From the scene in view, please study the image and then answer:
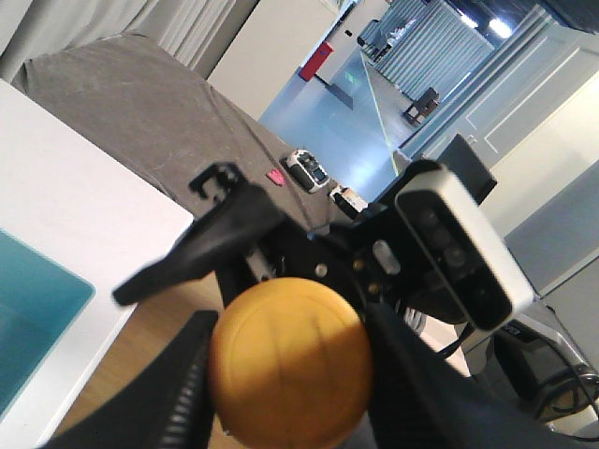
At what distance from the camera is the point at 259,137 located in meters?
1.51

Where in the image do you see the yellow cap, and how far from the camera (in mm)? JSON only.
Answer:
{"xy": [291, 364], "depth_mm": 89}

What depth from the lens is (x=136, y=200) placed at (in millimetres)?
876

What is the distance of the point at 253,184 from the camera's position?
0.655ft

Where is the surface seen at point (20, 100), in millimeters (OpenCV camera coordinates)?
(-523, -193, 867)

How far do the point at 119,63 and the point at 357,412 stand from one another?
1371 mm

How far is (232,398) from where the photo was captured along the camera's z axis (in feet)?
0.28

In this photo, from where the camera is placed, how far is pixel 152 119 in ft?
3.85

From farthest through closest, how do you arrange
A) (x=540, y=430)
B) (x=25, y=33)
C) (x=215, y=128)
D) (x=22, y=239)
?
(x=215, y=128), (x=25, y=33), (x=22, y=239), (x=540, y=430)

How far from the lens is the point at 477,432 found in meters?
0.07

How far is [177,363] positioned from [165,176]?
0.98 m

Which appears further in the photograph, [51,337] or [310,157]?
[310,157]

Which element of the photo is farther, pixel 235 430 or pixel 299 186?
pixel 299 186

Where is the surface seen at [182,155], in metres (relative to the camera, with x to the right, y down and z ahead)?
(-0.289, -0.117, 1.128)

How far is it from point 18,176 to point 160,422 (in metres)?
0.79

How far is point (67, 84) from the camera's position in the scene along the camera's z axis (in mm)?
1048

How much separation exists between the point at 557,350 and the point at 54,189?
2.445 ft

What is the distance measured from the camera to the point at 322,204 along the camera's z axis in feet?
4.70
